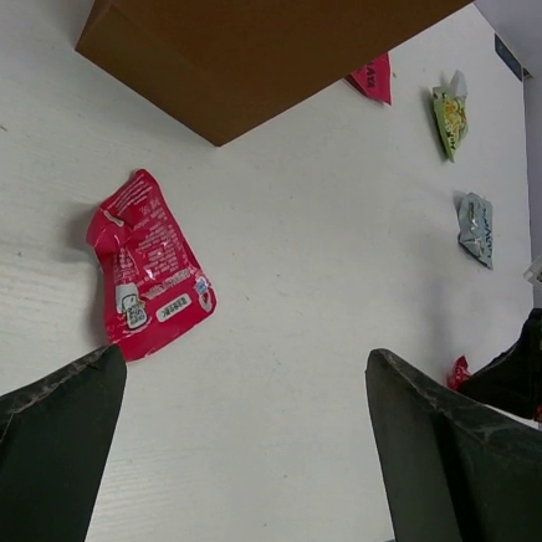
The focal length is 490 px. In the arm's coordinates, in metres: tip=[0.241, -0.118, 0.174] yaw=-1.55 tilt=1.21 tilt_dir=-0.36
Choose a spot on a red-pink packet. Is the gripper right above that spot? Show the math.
Red-pink packet: at (158, 289)
Spot straight below the gripper: (47, 370)
Error right in the image ~ 0.057 m
Error up in the image ~ 0.050 m
Image right, in the arm's axes = (cos(yaw), sin(yaw)) = (cos(-1.55), sin(-1.55)) = (0.021, -1.000)
Image up, in the arm's axes = (-sin(yaw), cos(yaw)) = (1.000, 0.021)
Move = error right * image right + error up * image up = 0.057 * (0.021, -1.000) + 0.050 * (1.000, 0.021) = (0.051, -0.056) m
Goal = tip + move = (0.241, -0.118) + (0.051, -0.056) = (0.292, -0.174) m
Length of the move = sqrt(0.051**2 + (-0.056)**2) = 0.076 m
Lined up (within 0.02 m)? 0.076 >= 0.02, so no
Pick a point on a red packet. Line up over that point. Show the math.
Red packet: at (371, 80)
Spot straight below the gripper: (47, 370)
Error right in the image ~ 0.285 m
Error up in the image ~ 0.294 m
Image right, in the arm's axes = (cos(yaw), sin(yaw)) = (cos(-1.55), sin(-1.55)) = (0.021, -1.000)
Image up, in the arm's axes = (-sin(yaw), cos(yaw)) = (1.000, 0.021)
Move = error right * image right + error up * image up = 0.285 * (0.021, -1.000) + 0.294 * (1.000, 0.021) = (0.300, -0.279) m
Goal = tip + move = (0.241, -0.118) + (0.300, -0.279) = (0.541, -0.397) m
Length of the move = sqrt(0.300**2 + (-0.279)**2) = 0.410 m
Lined up before moving (within 0.02 m)? 0.410 >= 0.02, so no
